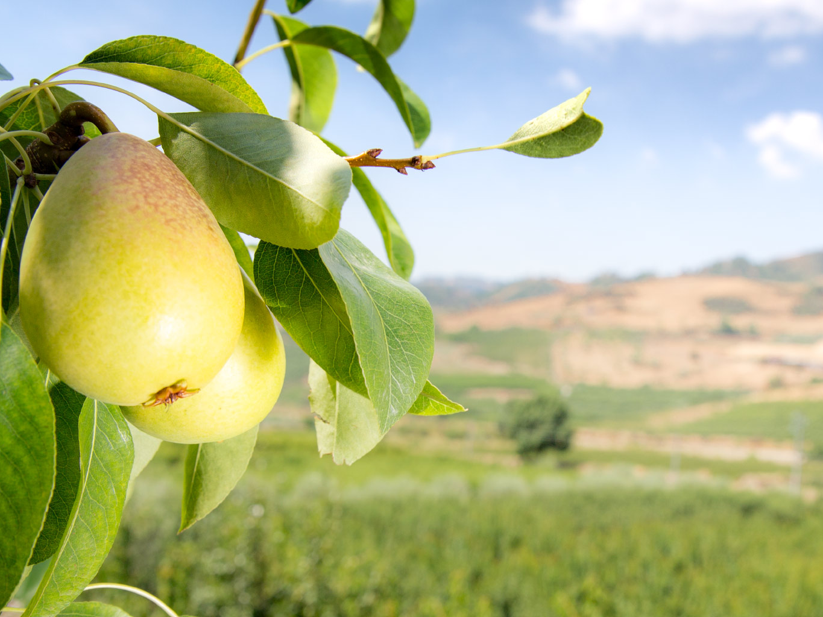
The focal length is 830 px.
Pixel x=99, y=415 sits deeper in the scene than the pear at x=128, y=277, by 5.0cm.
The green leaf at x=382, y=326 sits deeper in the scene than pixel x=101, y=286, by 4.8cm.
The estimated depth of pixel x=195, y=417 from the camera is 28.7cm.
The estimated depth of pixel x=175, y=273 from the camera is 24.1cm.
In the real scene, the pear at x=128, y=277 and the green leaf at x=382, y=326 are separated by 8.5cm, point to point.
